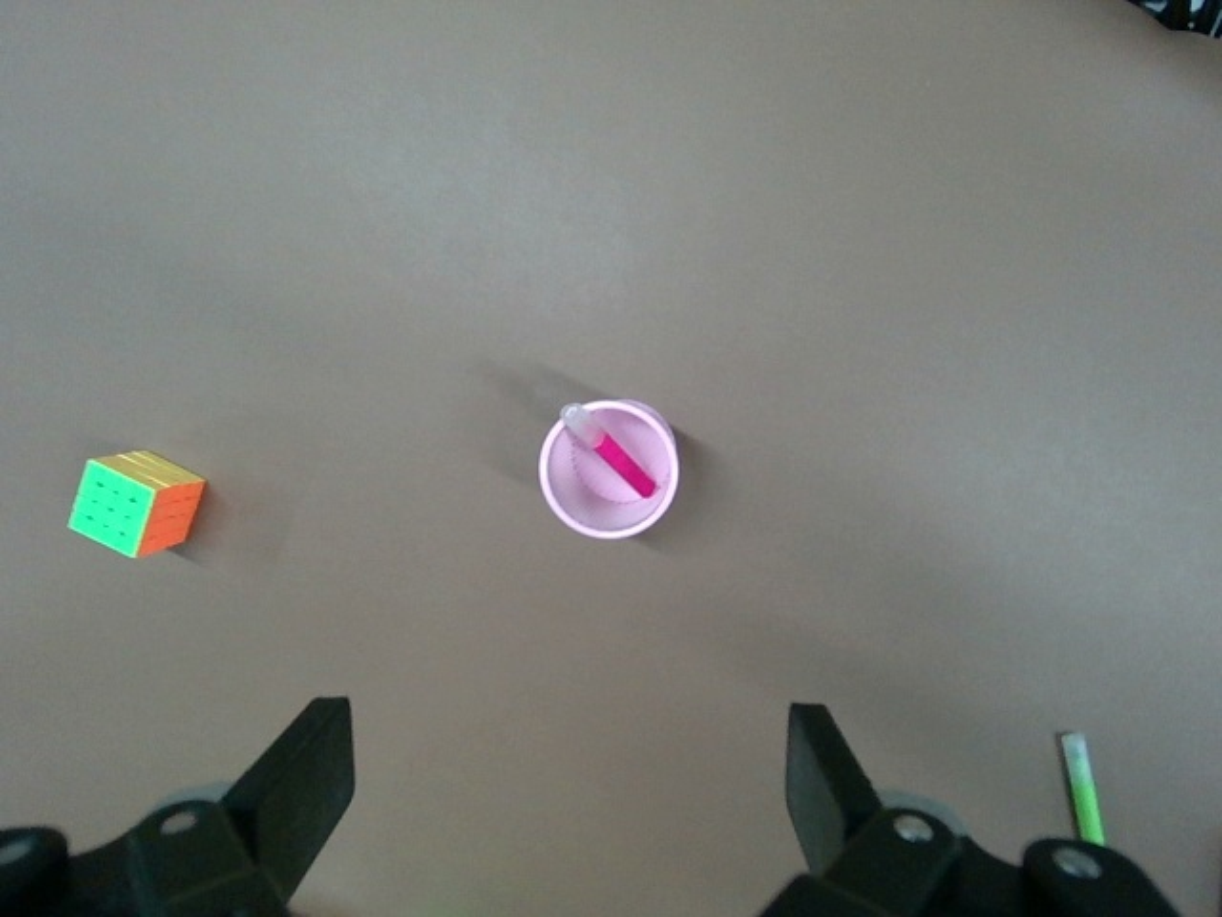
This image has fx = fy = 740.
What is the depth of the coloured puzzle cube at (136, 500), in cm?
60.2
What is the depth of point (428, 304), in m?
0.574
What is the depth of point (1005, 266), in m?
0.523
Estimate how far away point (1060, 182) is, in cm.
51.1
